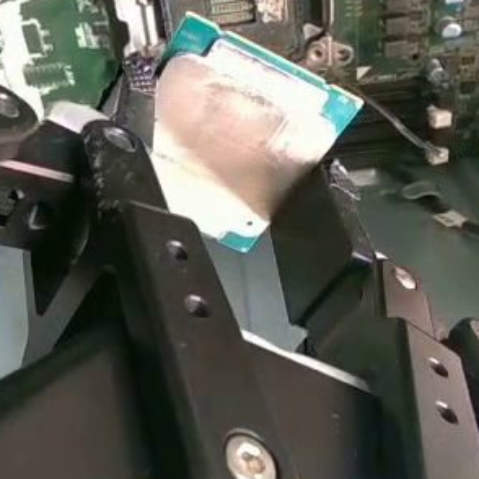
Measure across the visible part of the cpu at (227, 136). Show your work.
True size ≈ 3.9 cm
Edge pixels: (153, 97), (300, 175)
Apparent size = √((300 − 153)² + (175 − 97)²) = 166 px
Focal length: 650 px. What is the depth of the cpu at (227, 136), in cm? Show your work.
Distance from the camera = focal length × true size ÷ apparent size = 650 × 3.9 ÷ 166 = 15.3 cm
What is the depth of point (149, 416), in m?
0.068
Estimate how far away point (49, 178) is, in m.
0.105
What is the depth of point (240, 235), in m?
0.162
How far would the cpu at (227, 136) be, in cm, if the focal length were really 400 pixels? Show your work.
Distance from the camera = focal length × true size ÷ apparent size = 400 × 3.9 ÷ 166 = 9.4 cm
